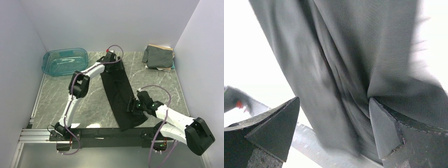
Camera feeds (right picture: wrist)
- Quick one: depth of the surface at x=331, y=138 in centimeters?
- 22.8 cm.
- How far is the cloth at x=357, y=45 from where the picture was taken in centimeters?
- 13.1 cm.
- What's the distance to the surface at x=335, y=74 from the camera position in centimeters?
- 15.6 cm.
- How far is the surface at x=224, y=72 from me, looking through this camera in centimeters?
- 43.0 cm.
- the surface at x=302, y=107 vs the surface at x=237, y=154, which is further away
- The surface at x=302, y=107.
